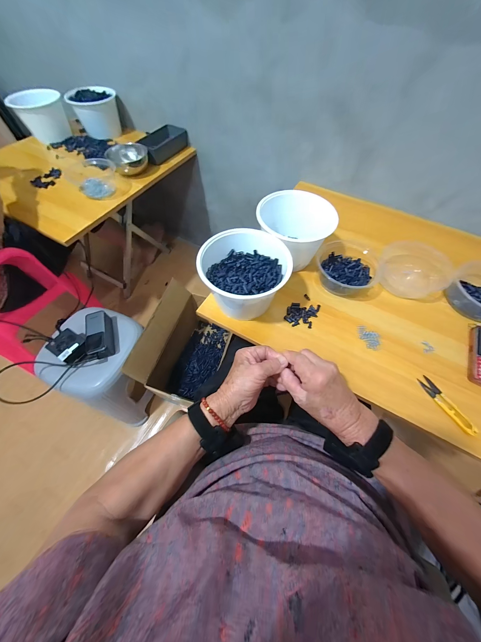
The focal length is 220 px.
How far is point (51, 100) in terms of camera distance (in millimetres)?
807

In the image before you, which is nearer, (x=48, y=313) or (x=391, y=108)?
(x=391, y=108)

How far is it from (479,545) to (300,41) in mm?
934

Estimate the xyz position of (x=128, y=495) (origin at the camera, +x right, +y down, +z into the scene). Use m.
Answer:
(-0.129, 0.200, 0.257)

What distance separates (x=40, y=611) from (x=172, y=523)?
0.098 meters

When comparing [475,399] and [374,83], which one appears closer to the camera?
[475,399]

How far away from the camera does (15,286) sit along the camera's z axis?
25.03 inches

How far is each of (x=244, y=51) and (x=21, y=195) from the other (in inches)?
29.25

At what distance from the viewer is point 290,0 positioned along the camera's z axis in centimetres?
48.4

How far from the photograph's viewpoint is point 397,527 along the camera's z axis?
1.022ft

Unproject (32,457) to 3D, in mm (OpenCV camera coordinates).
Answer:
(-692, 454, 746)

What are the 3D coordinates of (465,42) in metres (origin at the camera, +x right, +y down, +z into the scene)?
(0.419, -0.519, 0.418)

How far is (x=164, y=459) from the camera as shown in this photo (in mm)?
286

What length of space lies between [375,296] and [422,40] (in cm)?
49.7

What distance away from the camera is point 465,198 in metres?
0.582

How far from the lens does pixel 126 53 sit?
2.494 feet

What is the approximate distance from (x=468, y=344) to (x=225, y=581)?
57.5 centimetres

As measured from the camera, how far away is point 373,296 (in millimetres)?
516

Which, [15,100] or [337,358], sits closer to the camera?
[337,358]

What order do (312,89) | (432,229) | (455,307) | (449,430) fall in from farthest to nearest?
(432,229) → (312,89) → (455,307) → (449,430)

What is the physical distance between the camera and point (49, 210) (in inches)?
24.85

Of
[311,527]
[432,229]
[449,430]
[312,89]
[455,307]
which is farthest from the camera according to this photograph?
[432,229]
